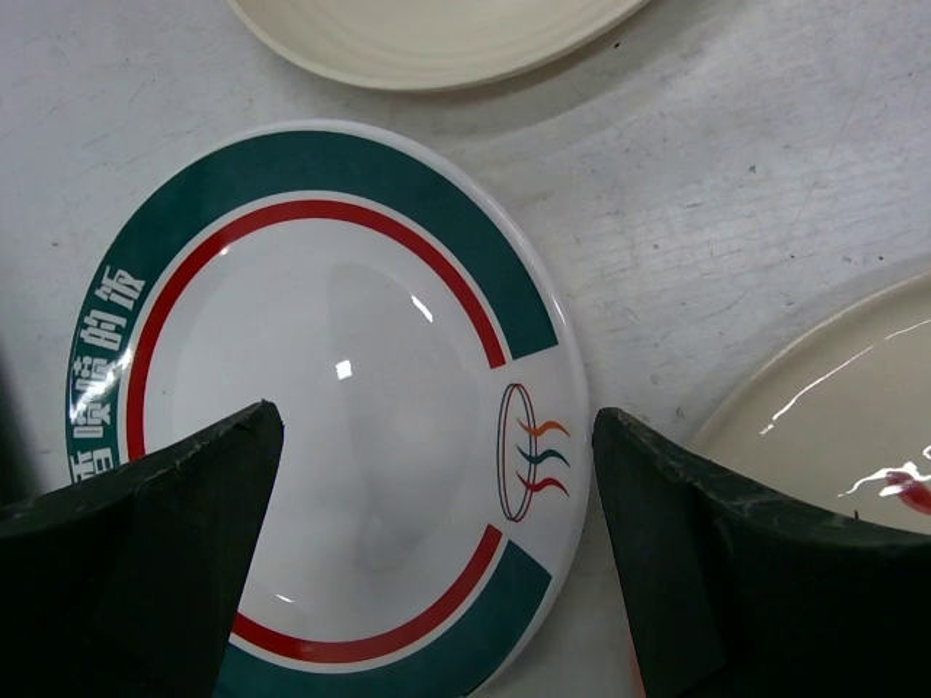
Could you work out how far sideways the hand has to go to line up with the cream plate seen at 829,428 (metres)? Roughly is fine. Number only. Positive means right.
0.10
